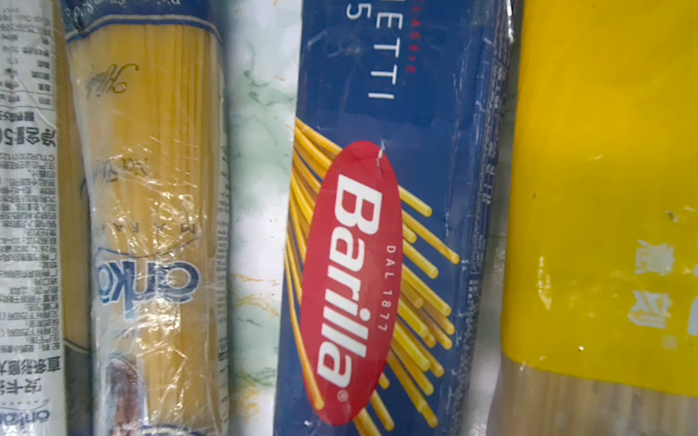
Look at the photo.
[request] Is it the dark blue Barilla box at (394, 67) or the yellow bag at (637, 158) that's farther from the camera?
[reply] The dark blue Barilla box sits farther back.
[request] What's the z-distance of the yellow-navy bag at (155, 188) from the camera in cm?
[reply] Around 18.0 centimeters.
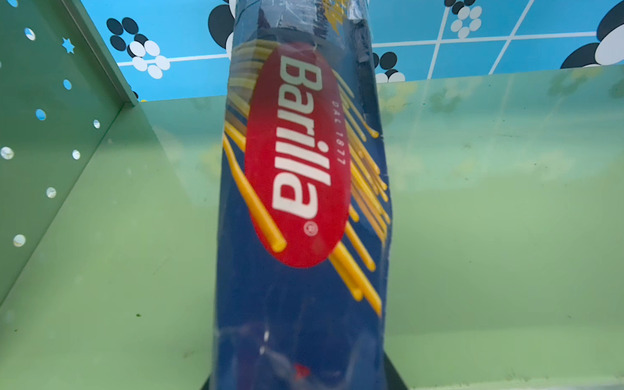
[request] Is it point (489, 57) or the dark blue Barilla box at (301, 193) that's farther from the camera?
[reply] Point (489, 57) sits farther back.
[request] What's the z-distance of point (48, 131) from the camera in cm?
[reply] Around 16.1 centimeters.
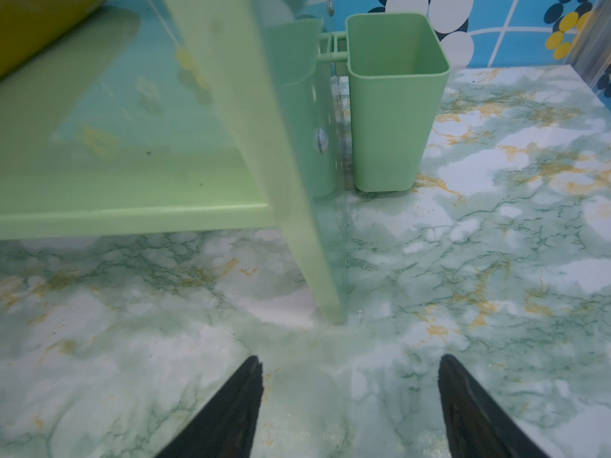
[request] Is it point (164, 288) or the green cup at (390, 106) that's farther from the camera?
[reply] Point (164, 288) sits farther back.
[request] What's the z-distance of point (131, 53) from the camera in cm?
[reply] Around 15.2 centimeters.
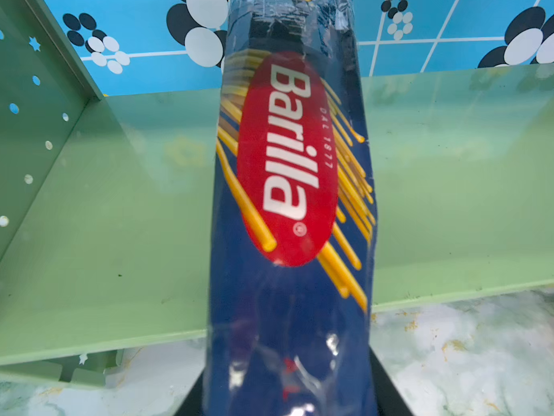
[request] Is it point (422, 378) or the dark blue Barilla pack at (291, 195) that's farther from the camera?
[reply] Point (422, 378) sits farther back.
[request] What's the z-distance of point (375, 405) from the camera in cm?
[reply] Around 6.4 centimeters.
